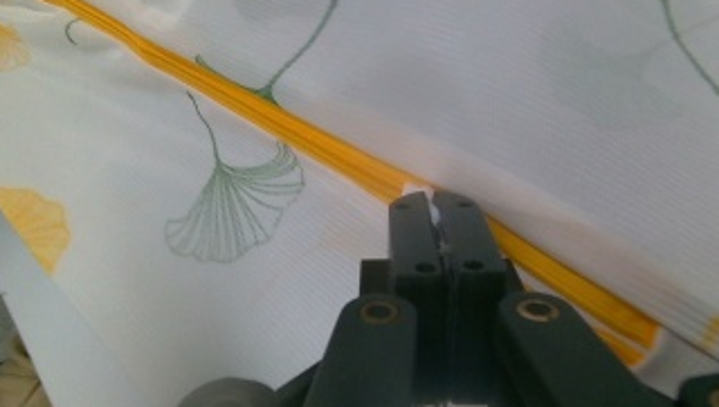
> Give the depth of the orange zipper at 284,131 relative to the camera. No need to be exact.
roughly 17 cm
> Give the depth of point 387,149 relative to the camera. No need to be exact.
roughly 16 cm
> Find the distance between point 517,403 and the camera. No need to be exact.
roughly 7 cm
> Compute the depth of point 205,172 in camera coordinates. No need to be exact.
roughly 19 cm
